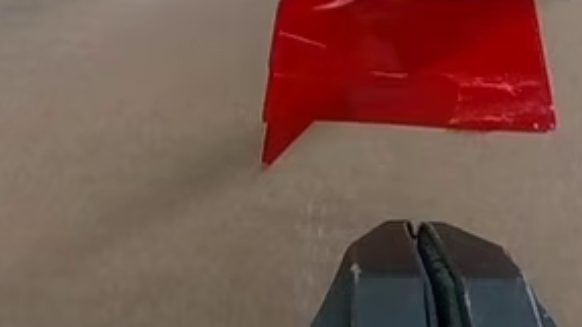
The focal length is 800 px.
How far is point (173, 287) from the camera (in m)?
0.103
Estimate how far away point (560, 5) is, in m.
0.143
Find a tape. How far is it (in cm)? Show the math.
Position in the image: (410, 45)
Edges: (271, 59), (538, 27)
Span in pixels = sqrt((538 - 271)^2 + (59 - 27)^2) = 269 px
Real span ≈ 4.7 cm
Depth = focal length * real span / span in pixels = 800 * 4.7 / 269 = 14.0 cm
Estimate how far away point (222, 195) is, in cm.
11.3
